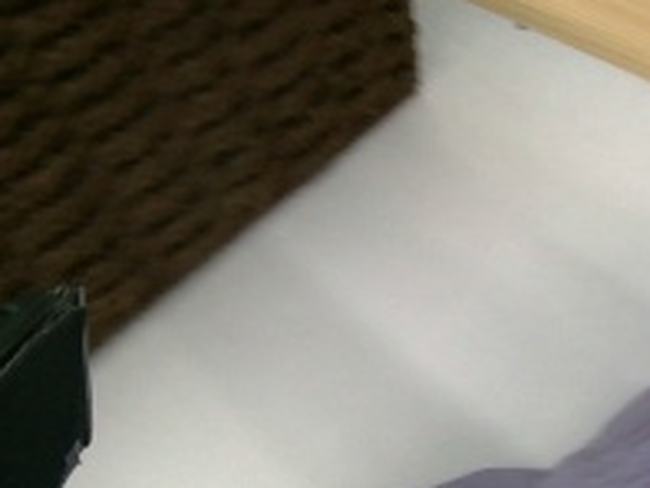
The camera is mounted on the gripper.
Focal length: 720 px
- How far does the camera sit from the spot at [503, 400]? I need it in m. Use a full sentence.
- Along the camera's viewing axis, the spot at [503, 400] is 0.193 m out.
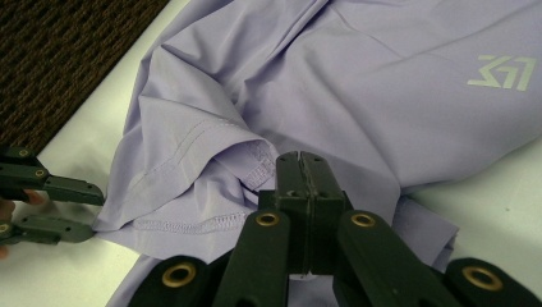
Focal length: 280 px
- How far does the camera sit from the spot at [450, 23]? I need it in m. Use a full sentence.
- Along the camera's viewing axis, the spot at [450, 23] is 0.158 m out.
